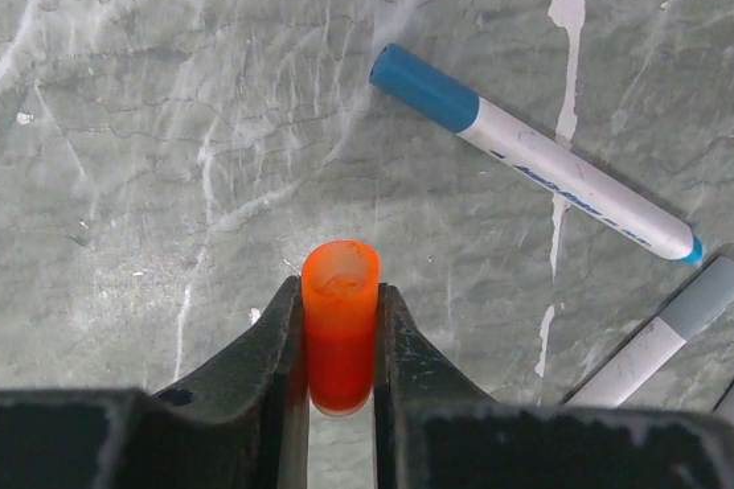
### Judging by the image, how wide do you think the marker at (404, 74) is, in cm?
1.3 centimeters

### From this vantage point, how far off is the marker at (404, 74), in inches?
6.0 inches

